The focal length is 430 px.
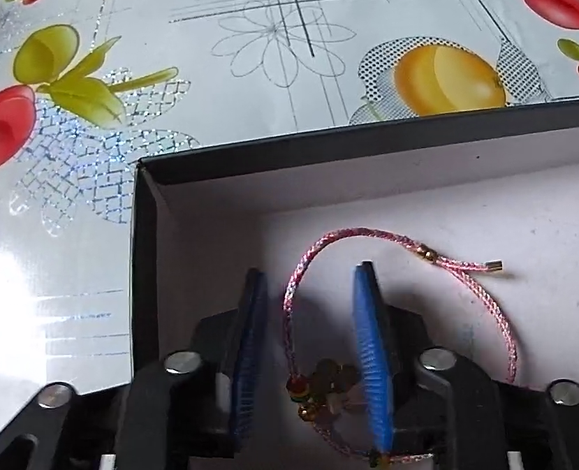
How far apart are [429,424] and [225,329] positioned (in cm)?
4.9

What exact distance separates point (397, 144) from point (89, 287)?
0.12 m

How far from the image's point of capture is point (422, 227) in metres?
0.14

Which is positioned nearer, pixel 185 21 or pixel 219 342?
pixel 219 342

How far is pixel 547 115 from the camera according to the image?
12.1cm

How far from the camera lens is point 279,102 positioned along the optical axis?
6.85 inches

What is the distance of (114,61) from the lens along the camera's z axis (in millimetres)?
190

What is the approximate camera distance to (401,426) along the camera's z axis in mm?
71

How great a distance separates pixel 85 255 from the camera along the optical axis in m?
0.15

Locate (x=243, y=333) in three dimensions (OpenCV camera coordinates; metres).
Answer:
(-0.010, 0.022, 0.095)

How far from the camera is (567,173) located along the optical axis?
0.15m

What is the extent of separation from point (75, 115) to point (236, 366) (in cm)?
15.1

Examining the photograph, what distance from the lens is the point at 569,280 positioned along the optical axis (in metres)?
0.13

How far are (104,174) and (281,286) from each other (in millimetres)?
87

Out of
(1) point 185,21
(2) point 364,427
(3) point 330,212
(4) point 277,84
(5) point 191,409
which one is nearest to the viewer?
(5) point 191,409

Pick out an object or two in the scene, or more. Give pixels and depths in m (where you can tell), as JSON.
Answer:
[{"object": "fruit-patterned cloth", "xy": [285, 7], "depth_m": 0.200}, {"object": "pink cord bracelet", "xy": [494, 328]}, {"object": "shallow black-walled box", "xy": [452, 133], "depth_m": 0.123}]

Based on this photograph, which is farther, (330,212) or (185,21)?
(185,21)

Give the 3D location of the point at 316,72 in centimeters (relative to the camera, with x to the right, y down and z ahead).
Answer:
(1.2, -7.1, 18.0)
